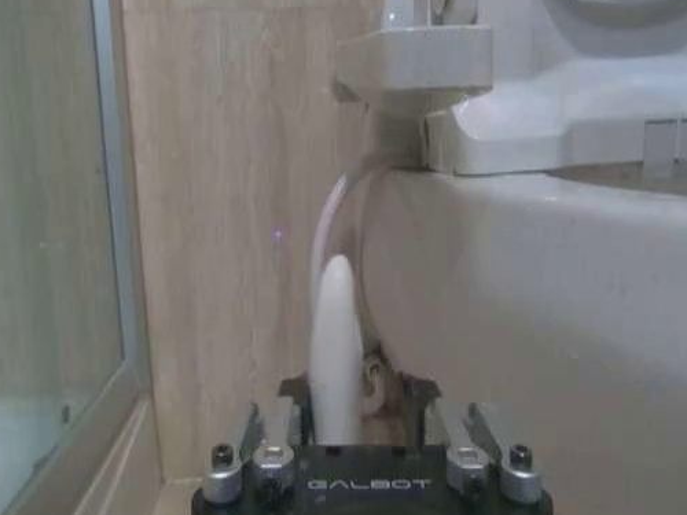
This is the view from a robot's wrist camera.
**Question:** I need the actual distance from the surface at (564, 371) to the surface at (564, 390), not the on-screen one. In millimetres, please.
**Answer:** 8 millimetres.

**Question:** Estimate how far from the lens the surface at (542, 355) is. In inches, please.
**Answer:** 10.6 inches.

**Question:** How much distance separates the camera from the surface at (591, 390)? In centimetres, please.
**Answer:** 24.1 centimetres.

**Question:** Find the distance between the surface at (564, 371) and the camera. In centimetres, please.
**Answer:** 25.7 centimetres.

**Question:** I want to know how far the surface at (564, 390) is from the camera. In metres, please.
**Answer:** 0.255 metres.

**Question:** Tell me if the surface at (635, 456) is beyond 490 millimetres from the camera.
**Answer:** No.

